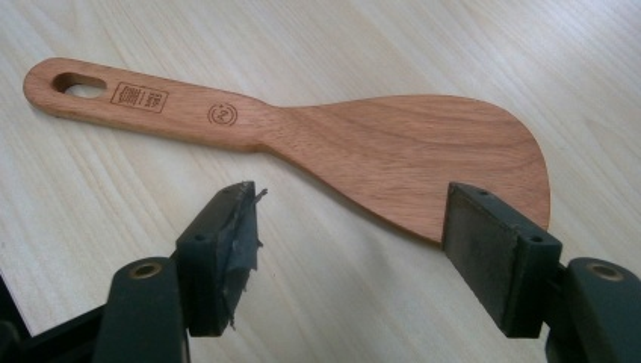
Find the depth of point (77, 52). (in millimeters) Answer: 145 mm
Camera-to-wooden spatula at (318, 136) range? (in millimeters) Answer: 140 mm
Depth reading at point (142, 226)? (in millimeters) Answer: 123 mm
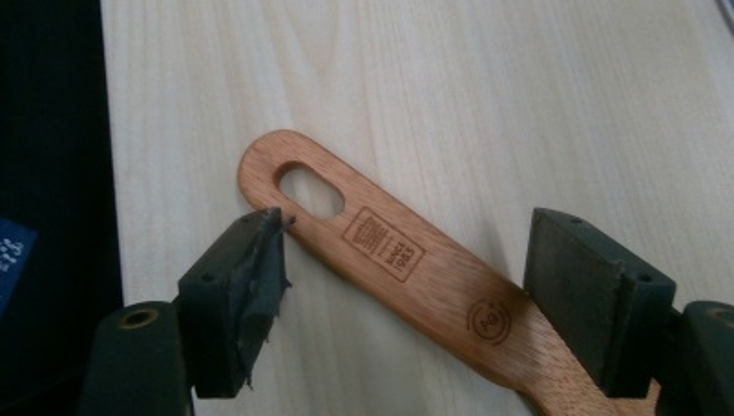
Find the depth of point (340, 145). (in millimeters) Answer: 117 mm
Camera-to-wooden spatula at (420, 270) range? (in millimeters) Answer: 105 mm
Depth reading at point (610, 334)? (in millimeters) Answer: 67 mm
